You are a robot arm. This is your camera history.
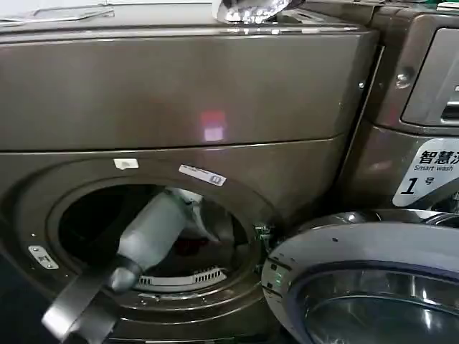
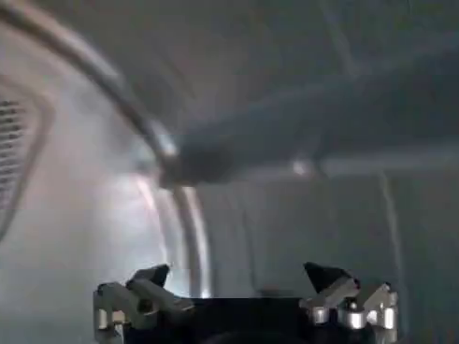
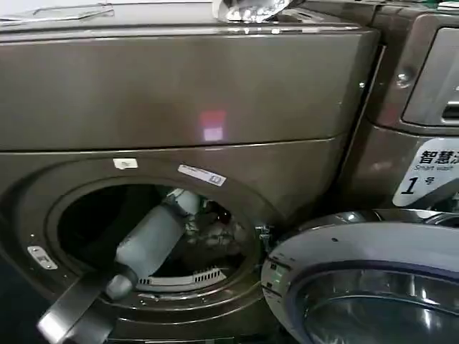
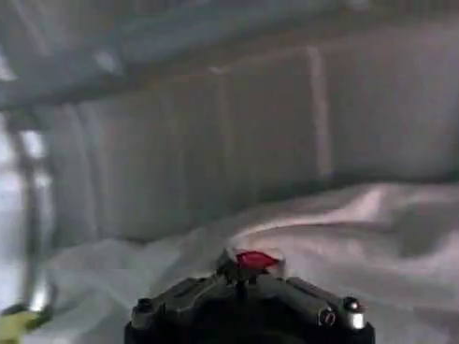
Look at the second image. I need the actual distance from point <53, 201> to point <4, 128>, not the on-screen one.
78 mm

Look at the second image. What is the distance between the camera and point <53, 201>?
292 mm

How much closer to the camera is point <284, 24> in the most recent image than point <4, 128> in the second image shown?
76 mm

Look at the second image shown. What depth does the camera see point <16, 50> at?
262 mm

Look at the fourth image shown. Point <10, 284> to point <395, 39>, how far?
387 mm

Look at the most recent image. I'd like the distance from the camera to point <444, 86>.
181 mm

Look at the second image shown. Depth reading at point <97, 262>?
318 mm

